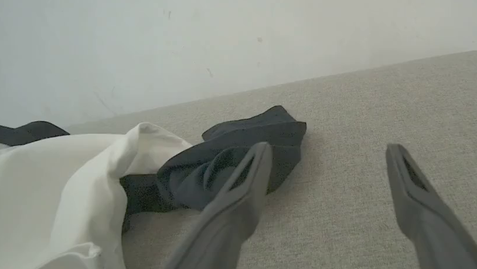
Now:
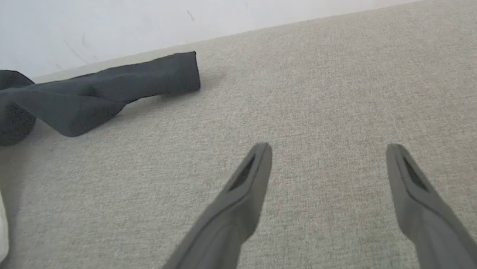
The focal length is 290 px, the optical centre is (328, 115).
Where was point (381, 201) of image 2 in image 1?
[369, 235]
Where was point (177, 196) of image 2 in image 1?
hidden
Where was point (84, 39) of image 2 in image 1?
[112, 91]
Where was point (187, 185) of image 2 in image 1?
hidden
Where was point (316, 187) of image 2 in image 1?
[319, 224]
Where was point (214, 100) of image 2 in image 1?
hidden
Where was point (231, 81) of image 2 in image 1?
hidden
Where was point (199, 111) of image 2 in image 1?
hidden
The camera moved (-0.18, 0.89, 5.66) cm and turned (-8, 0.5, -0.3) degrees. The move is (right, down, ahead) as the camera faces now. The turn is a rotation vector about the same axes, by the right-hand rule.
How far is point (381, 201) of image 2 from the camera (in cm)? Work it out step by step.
Same point in image 1: (369, 235)
Lens distortion: small
Corrected for the turn = (369, 235) rotated by (8, -0.5, 0.3) degrees = (364, 190)
Shift in x = 364 − 381 = -17 px
Pixels from centre = 364 − 328 = 36 px
Depth = (focal length × move right − pixels from centre × move ahead) / shift = (290 × (-0.18) − 36 × 5.66) / (-17) = (-52.2 − 203.76) / (-17) = -255.96 / (-17) = 15.1 cm
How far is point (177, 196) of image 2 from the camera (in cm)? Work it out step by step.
Same point in image 1: hidden, so can't triangulate
Estimated depth ≈ 17.3 cm
